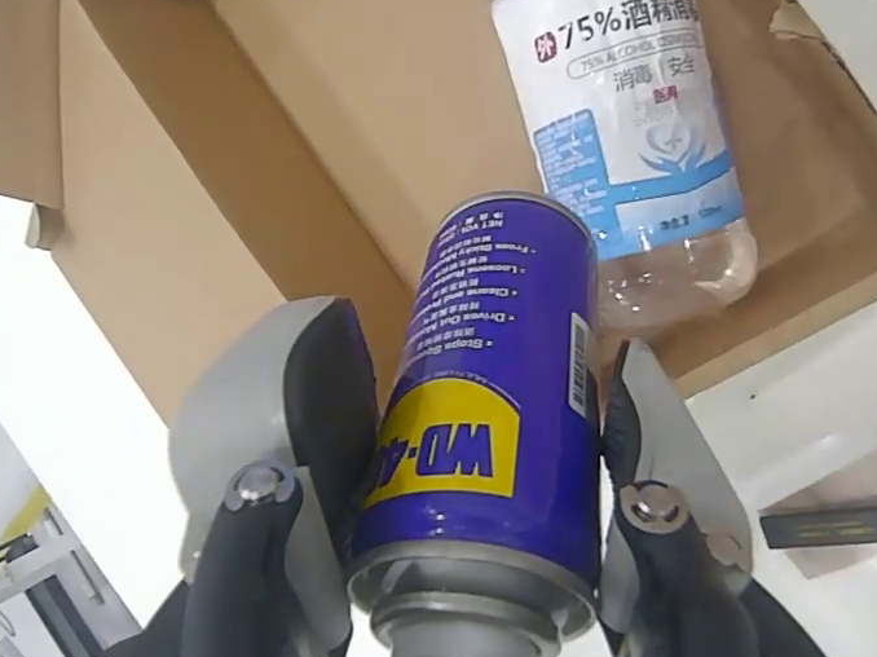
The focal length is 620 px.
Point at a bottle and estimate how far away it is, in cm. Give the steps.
Position in the image: (611, 29)
Opposite edges: (506, 66), (701, 19)
Size in pixels = √((701 - 506)² + (66 - 19)²) = 201 px
Physical size ≈ 6.1 cm
Depth = focal length × physical size / size in pixels = 620 × 6.1 / 201 = 18.8 cm
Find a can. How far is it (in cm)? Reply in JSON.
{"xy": [503, 259], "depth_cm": 13.5}
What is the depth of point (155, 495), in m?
0.541
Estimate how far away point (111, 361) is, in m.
0.498
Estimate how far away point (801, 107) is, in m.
0.213
